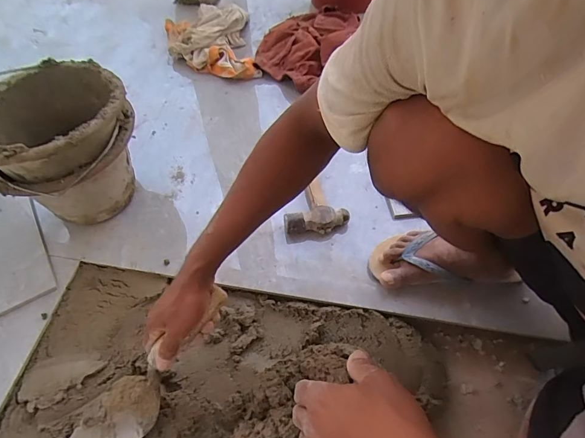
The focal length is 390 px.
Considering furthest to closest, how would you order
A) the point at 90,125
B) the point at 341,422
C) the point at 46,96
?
the point at 46,96
the point at 90,125
the point at 341,422

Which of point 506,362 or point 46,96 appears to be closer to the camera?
point 506,362

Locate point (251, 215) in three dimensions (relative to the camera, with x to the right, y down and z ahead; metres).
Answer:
(-0.051, -0.004, 0.483)

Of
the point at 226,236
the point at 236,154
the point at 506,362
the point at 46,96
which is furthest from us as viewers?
the point at 236,154

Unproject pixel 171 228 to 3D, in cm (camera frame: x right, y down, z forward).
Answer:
(-22.7, 1.8, 72.6)

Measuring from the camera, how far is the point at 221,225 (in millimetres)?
470

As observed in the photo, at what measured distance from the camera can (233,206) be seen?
0.469 metres

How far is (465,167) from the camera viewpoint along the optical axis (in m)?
0.289

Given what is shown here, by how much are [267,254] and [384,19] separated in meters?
0.479

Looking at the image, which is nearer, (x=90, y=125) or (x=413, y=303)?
(x=90, y=125)

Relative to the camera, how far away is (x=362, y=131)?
13.90 inches

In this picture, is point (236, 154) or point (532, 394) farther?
point (236, 154)

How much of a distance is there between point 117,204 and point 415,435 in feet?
2.136

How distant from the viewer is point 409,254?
0.642 meters

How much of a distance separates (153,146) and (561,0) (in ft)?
2.638

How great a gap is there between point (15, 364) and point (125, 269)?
214 mm

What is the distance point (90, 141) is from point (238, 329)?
0.366 m

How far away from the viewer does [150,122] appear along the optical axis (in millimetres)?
895

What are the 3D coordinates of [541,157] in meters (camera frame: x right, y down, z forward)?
(0.142, -0.035, 0.227)

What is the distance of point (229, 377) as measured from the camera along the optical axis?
58.4 centimetres

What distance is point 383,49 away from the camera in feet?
0.904

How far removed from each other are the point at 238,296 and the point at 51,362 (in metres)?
0.308

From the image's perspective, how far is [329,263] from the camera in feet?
2.222
